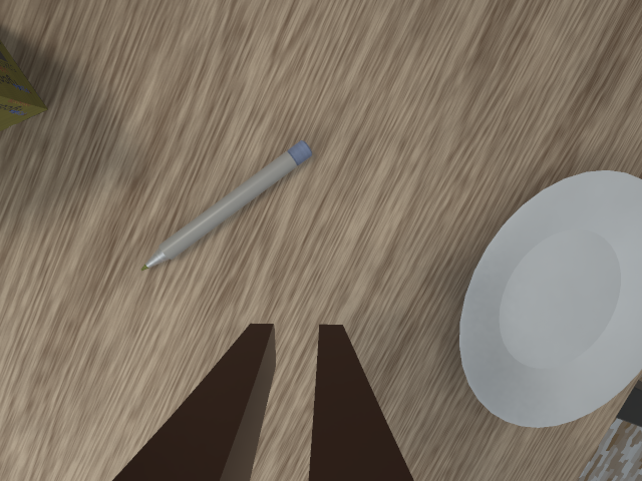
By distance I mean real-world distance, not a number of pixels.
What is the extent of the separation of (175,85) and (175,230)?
0.079m

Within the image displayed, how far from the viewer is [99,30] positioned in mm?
170

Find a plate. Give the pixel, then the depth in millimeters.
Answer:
(558,303), 278 millimeters

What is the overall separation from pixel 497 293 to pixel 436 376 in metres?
0.079

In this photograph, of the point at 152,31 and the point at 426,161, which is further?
the point at 426,161

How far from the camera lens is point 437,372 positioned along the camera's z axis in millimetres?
269

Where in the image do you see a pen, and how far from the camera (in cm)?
[230,203], 19.3 cm

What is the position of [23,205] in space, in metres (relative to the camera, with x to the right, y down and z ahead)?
(-0.154, -0.018, 0.179)

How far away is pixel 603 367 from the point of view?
298 millimetres

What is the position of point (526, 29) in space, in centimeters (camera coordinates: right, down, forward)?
(13.4, -13.8, 22.5)

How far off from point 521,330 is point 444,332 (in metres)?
0.067

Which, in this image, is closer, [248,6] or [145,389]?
[248,6]

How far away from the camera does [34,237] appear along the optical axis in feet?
0.600

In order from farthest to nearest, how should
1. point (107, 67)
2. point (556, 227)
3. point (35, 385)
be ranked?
point (556, 227) > point (35, 385) > point (107, 67)

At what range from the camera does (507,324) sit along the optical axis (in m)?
0.270

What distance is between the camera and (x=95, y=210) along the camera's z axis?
7.37 inches

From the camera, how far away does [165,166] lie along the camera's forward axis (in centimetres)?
19.1

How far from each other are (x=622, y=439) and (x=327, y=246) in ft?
7.924

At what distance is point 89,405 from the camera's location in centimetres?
20.9
